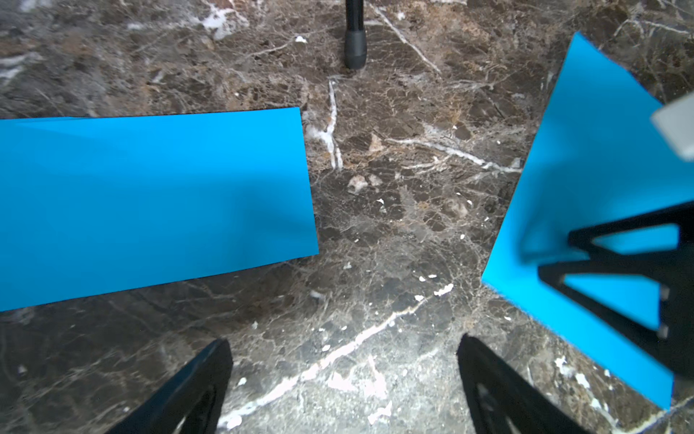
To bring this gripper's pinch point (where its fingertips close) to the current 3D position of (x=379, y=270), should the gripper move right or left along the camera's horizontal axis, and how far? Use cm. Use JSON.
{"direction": "right", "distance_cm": 2.9}

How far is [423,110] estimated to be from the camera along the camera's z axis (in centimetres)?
21.6

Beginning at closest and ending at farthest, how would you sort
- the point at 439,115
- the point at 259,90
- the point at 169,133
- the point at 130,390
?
1. the point at 130,390
2. the point at 169,133
3. the point at 259,90
4. the point at 439,115

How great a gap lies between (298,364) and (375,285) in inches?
2.80

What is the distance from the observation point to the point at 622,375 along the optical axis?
0.208 meters

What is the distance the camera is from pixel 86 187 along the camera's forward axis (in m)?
0.151

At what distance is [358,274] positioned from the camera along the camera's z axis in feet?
0.587

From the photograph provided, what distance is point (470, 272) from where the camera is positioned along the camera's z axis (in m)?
0.198

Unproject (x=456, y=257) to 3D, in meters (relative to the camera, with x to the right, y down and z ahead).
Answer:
(0.094, 0.036, 0.198)

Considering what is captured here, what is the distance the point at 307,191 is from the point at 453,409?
18.3cm

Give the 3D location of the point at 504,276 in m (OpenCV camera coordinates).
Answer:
(0.136, 0.051, 0.201)

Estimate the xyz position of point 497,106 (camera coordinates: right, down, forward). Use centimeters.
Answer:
(15.3, -9.5, 23.5)

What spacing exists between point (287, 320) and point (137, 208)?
0.387 ft

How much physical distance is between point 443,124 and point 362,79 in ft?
0.267

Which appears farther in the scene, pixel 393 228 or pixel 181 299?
pixel 393 228

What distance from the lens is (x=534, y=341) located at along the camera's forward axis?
7.84 inches

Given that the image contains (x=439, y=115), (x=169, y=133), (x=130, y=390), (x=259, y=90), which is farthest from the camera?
(x=439, y=115)

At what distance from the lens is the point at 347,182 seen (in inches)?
7.48

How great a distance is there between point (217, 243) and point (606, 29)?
0.482 metres

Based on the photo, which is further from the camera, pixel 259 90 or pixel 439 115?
pixel 439 115

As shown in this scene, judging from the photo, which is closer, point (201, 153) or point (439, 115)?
point (201, 153)

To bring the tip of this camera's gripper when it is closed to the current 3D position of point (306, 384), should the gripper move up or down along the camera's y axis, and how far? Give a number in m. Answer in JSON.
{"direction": "down", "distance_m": 0.056}

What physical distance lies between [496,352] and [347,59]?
0.250 metres

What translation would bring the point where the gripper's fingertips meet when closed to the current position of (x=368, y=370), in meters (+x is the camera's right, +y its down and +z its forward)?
(0.019, 0.053, 0.074)

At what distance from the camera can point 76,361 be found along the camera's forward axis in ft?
0.450

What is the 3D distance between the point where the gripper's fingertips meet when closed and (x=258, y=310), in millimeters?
86

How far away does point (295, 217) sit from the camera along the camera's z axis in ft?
0.577
